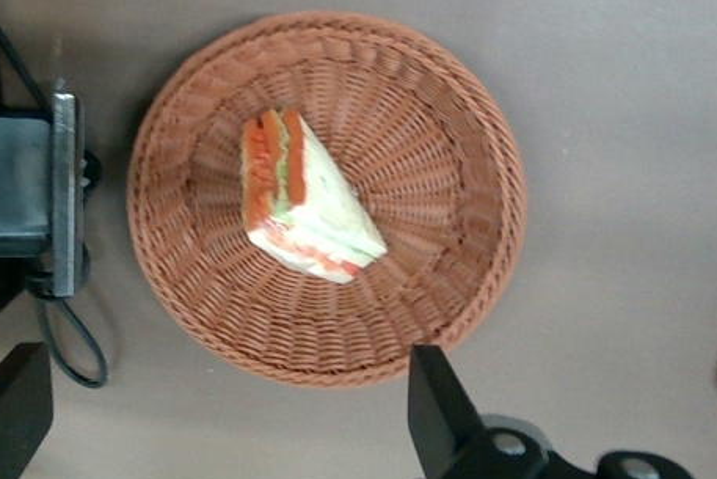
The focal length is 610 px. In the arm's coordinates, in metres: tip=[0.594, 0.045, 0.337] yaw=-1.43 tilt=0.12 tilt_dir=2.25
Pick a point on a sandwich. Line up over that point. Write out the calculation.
Sandwich: pixel (305, 198)
Where the gripper would land: (300, 146)
Offset right in the picture ~ 0.006 m
Offset up in the picture ~ -0.022 m
Picture right, in the arm's axes = (cos(yaw), sin(yaw)) = (cos(-1.43), sin(-1.43)) = (0.140, -0.990)
Picture up, in the arm's axes = (-sin(yaw), cos(yaw)) = (0.990, 0.140)
Move = offset right * picture right + offset up * picture up = 0.006 * (0.140, -0.990) + (-0.022) * (0.990, 0.140) = (-0.021, -0.009) m
New position = tip + move = (0.594, 0.045) + (-0.021, -0.009) = (0.573, 0.036) m
Distance to move = sqrt((-0.021)**2 + (-0.009)**2) = 0.023 m
Lined up to begin with (within 0.02 m)? 0.023 >= 0.02, so no
